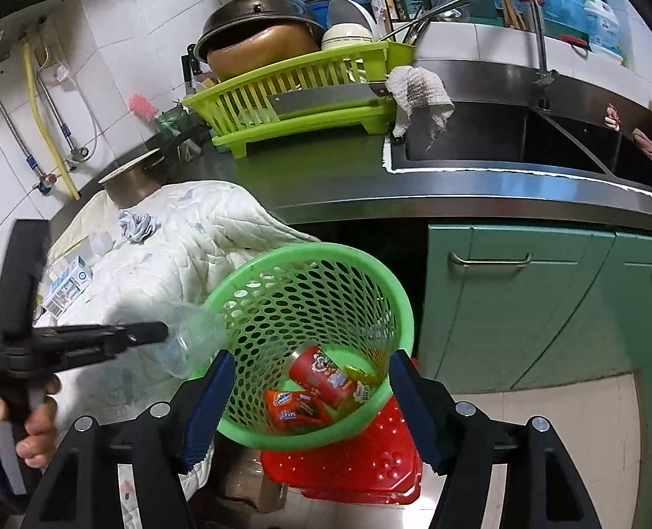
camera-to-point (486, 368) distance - 598 millimeters
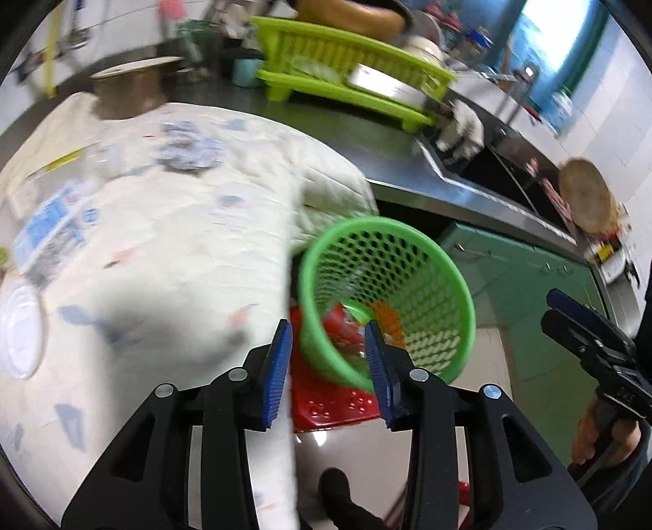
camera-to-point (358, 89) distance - 398 millimeters
